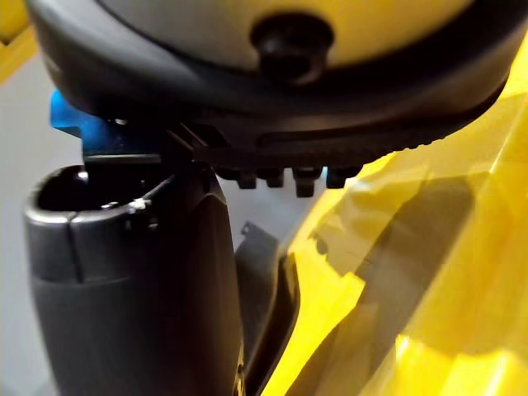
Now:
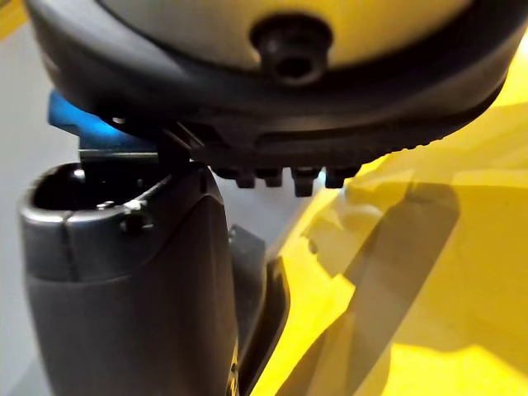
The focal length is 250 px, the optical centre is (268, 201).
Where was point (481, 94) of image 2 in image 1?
on the gripper
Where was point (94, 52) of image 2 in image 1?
on the gripper
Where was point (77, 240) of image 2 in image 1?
on the gripper
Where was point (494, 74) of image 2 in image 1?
on the gripper
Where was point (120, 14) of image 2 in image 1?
on the gripper
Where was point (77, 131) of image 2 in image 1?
on the gripper
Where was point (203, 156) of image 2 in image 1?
on the gripper
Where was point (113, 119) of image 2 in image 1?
on the gripper
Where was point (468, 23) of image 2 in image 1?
on the gripper
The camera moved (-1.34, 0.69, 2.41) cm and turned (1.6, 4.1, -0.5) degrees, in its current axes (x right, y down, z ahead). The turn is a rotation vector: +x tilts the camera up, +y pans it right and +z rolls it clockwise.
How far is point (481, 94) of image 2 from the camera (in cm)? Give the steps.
Match in image 1: it moves with the camera, so can't triangulate
Depth by eye ~ 6.2 cm
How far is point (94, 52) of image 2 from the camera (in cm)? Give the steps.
Match in image 1: it moves with the camera, so can't triangulate
Depth by eye ~ 4.7 cm
